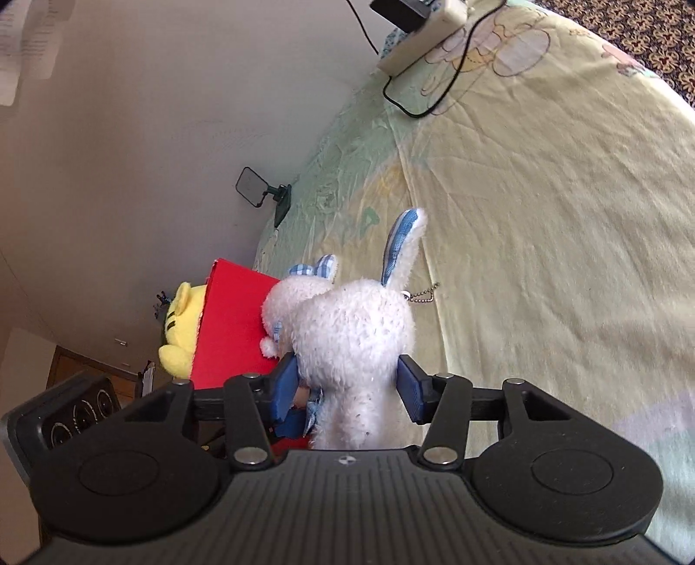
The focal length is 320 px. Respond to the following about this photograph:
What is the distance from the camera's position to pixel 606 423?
0.096 meters

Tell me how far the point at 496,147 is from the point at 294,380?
206mm

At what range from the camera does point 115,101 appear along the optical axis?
0.505 m

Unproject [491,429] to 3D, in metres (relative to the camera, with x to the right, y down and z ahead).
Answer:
(0.075, 0.078, 0.147)

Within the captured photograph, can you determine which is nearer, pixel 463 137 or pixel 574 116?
pixel 574 116

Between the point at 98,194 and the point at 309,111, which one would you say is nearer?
the point at 309,111

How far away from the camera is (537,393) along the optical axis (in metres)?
0.076

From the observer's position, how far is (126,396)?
2.229m

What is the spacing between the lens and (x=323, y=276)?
37.4 centimetres

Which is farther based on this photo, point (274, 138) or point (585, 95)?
point (274, 138)

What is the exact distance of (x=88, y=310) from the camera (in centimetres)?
131.6

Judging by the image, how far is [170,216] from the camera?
0.825 metres

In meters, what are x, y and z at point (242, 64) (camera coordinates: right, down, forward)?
(-0.205, -0.419, 0.496)

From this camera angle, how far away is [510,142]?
7.70 inches

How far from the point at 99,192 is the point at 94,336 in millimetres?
1457

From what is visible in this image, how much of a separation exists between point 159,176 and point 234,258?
1.218ft

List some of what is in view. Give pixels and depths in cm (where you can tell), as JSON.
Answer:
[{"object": "clip", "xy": [256, 191], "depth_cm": 70.8}, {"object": "box", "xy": [235, 322], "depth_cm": 32.1}, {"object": "bunny", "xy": [296, 291]}, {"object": "yellow plush toy", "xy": [180, 330], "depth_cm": 29.2}]

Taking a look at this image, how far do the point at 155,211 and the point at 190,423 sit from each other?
3.068 feet
